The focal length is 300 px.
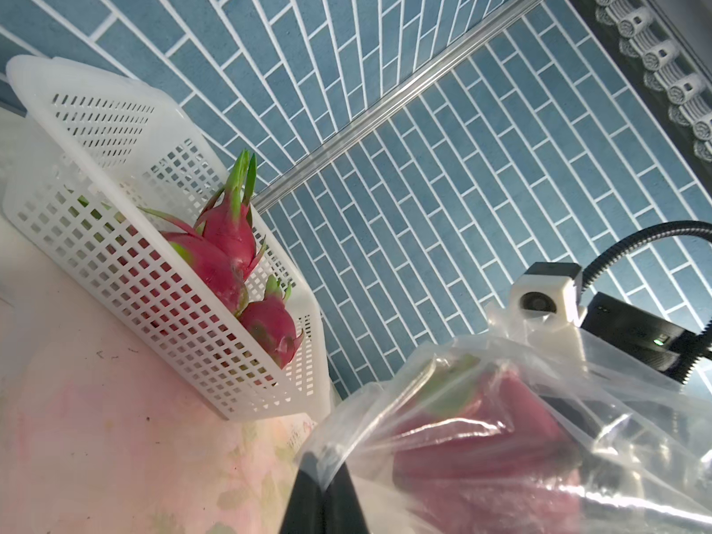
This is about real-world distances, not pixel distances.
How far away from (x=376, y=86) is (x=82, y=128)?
0.565 metres

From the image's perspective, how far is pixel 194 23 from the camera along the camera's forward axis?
0.331m

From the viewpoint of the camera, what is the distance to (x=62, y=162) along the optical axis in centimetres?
17.3

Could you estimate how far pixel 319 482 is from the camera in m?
0.073

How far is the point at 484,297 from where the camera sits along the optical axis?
0.699 meters

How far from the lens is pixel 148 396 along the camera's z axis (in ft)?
0.774

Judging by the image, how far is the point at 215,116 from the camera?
0.458 m

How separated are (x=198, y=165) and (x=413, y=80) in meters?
0.533

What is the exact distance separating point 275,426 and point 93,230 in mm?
304

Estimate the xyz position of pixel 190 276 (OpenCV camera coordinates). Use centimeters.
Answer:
(-12.1, 0.6, 20.3)

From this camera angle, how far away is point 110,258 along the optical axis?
20.5 cm

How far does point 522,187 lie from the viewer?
69.7 cm

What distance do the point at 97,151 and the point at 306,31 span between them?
317 millimetres

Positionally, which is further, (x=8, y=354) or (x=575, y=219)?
(x=575, y=219)

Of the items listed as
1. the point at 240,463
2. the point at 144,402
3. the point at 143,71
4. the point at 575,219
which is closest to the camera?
the point at 144,402

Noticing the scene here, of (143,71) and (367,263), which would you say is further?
(367,263)

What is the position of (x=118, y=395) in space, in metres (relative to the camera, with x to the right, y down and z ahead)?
(-0.191, 0.096, 0.212)
